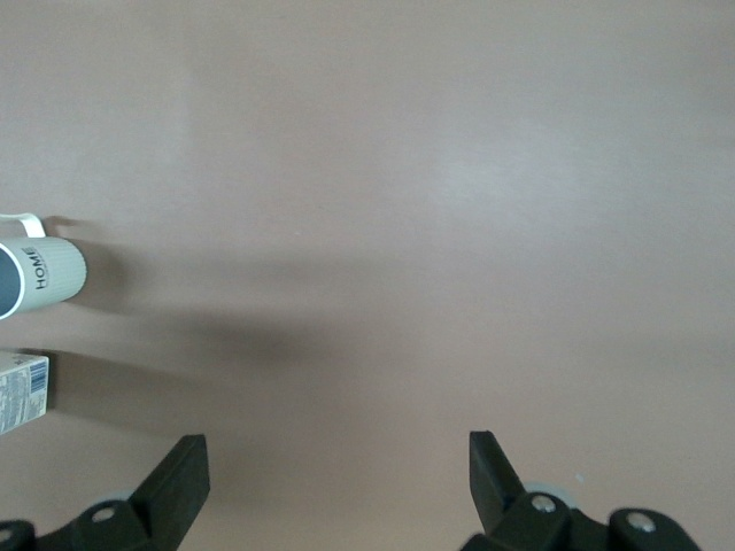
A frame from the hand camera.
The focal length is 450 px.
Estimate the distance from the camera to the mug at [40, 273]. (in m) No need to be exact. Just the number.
0.45
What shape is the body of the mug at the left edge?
The mug's body is roughly cylindrical.
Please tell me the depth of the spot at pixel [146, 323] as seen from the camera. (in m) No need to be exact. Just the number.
0.52
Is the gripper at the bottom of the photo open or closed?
Open
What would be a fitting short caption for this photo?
Robot gripper near a mug and box
